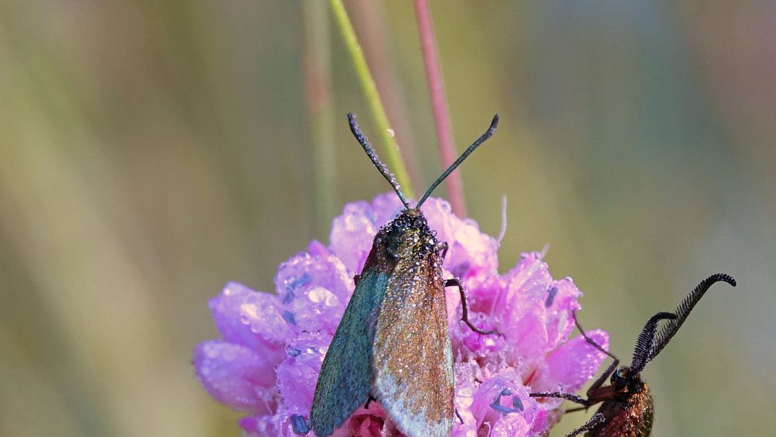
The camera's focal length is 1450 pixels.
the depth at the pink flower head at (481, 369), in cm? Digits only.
7
